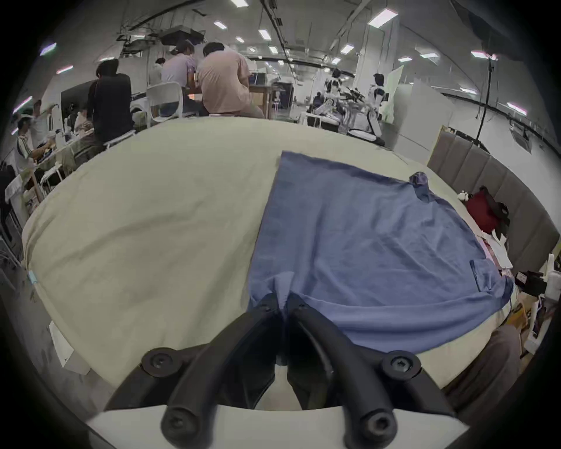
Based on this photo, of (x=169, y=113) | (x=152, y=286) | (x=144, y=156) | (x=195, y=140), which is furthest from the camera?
(x=169, y=113)

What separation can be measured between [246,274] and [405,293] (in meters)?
0.192

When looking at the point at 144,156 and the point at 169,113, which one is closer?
the point at 144,156

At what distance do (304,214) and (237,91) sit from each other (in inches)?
54.25

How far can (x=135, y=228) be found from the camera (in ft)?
0.576

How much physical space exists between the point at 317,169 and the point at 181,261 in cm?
33.2

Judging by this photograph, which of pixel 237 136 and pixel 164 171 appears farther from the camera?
pixel 237 136

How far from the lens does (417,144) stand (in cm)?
220.0

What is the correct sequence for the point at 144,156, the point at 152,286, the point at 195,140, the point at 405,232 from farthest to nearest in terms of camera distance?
the point at 195,140, the point at 144,156, the point at 405,232, the point at 152,286

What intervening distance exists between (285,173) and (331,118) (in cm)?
379.7

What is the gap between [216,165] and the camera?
33.1 cm

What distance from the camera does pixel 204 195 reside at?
0.810 feet

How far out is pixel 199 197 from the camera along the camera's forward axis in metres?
0.241

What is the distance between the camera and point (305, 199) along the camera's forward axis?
0.885ft

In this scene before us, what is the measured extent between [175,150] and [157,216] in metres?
0.303

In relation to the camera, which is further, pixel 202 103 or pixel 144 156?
pixel 202 103

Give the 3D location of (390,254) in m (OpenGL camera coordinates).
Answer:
(0.159, -0.043, -0.207)

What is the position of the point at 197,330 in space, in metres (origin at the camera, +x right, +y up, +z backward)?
(-0.073, -0.092, -0.115)

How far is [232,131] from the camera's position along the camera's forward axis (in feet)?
1.906

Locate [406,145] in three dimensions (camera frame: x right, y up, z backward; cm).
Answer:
(235.4, 148.9, -230.8)

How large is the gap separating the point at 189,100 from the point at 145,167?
147.2cm

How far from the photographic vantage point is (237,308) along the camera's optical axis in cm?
13.9

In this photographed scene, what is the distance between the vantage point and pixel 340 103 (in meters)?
2.833
